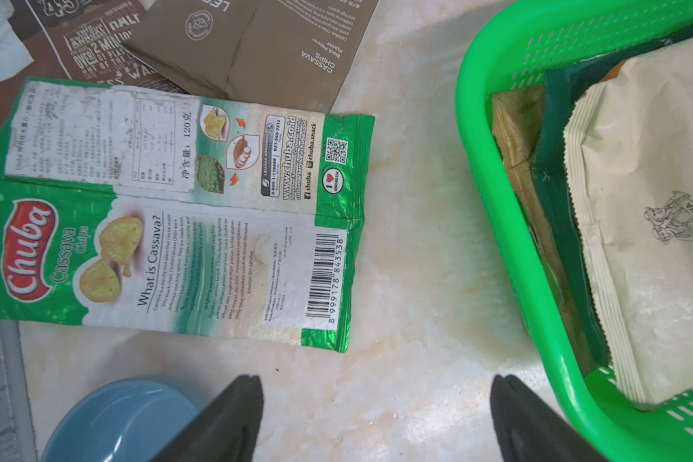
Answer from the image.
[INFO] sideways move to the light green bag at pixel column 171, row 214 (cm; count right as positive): -16.1
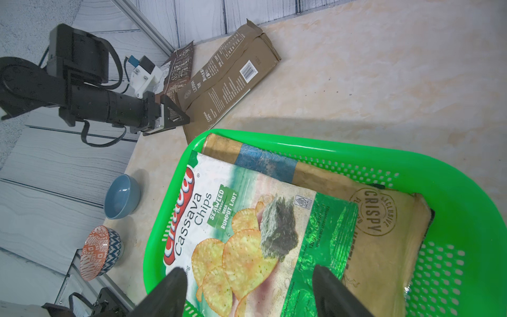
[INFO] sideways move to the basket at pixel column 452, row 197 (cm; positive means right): 17.3
